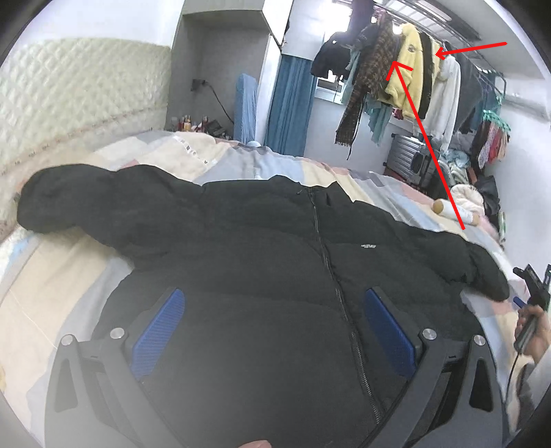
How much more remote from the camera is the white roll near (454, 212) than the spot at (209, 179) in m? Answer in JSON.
{"estimate_m": 0.149}

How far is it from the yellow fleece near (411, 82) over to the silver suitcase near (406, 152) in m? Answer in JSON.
{"estimate_m": 0.900}

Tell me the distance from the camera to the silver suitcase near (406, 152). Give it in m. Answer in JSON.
{"estimate_m": 1.601}

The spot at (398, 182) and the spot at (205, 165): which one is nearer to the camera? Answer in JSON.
{"estimate": "spot at (205, 165)"}

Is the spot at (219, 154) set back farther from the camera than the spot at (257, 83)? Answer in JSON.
{"estimate": false}

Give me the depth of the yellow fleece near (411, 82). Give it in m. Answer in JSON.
{"estimate_m": 0.824}

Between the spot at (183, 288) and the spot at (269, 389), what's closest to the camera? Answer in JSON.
{"estimate": "spot at (269, 389)"}

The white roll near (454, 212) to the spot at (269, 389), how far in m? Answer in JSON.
{"estimate_m": 0.981}

